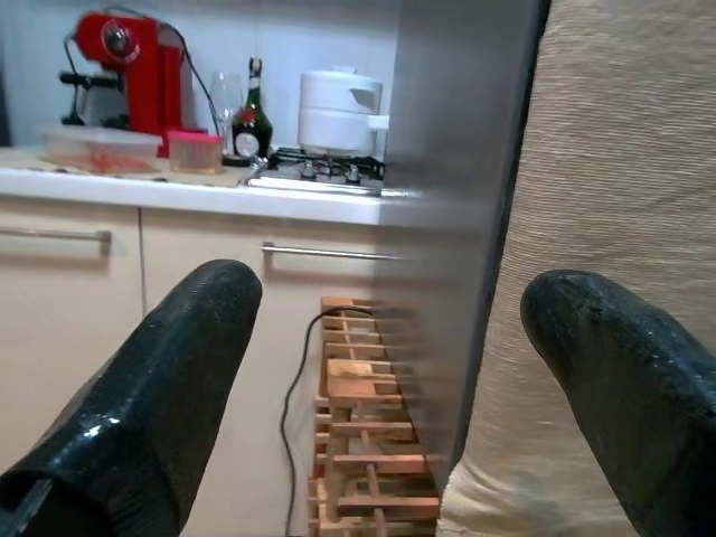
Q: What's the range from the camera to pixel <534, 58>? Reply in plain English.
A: Measured from the camera, pixel <534, 58> is 0.222 m away.
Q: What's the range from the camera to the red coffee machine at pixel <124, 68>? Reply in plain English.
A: Measured from the camera, the red coffee machine at pixel <124, 68> is 0.911 m away.
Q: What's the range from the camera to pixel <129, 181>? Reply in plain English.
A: Measured from the camera, pixel <129, 181> is 0.647 m away.
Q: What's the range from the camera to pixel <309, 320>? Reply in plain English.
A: Measured from the camera, pixel <309, 320> is 0.747 m away.
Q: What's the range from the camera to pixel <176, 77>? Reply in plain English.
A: Measured from the camera, pixel <176, 77> is 0.933 m away.
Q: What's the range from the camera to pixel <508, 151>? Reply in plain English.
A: Measured from the camera, pixel <508, 151> is 0.238 m away.
